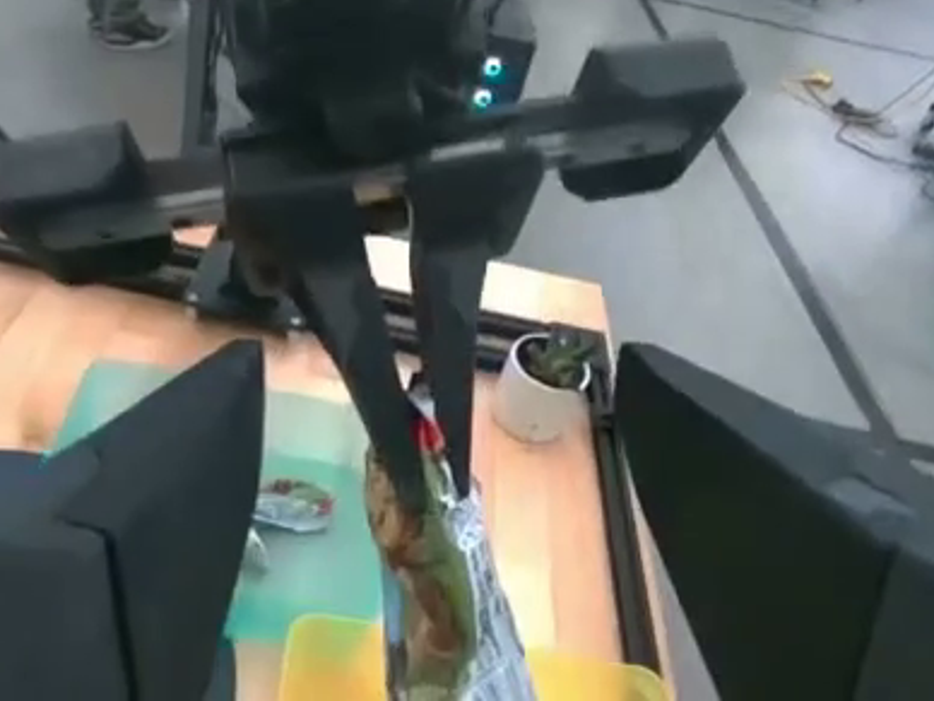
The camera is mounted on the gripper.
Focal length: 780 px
**Suppose you drive the end effector forward by 3 inches. Would you still come up short of the multicoloured foil granola bar at (429, 555)?**
Nope.

**Should the gripper go up or down in the onboard camera view so it's aimed squarely at the multicoloured foil granola bar at (429, 555)?**
Down.

